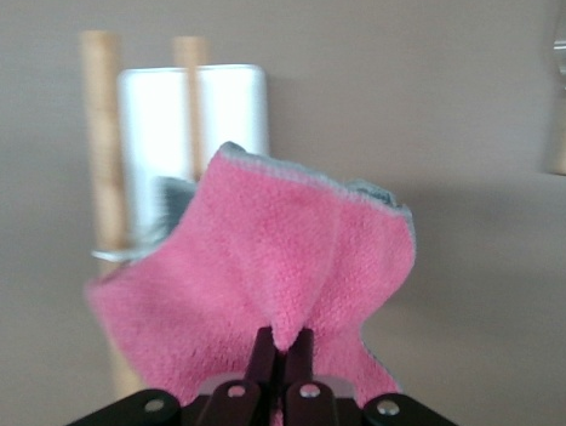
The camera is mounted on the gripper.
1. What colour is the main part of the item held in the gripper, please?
Pink
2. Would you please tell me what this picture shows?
It shows a gripper holding up a soft cloth, with blurry wooden bars and a pale object behind it.
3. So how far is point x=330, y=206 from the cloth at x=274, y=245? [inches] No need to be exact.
1 inch
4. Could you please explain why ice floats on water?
Ice floats because it is less dense than liquid water.
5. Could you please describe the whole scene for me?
A dark gripper is pinching a fluffy cloth in front of a plain surface. Behind it, out of focus, are two wooden bars and a pale, shiny object with rounded corners. Part of another object is just visible at the right edge.
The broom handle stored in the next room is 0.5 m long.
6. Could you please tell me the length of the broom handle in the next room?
0.5 m
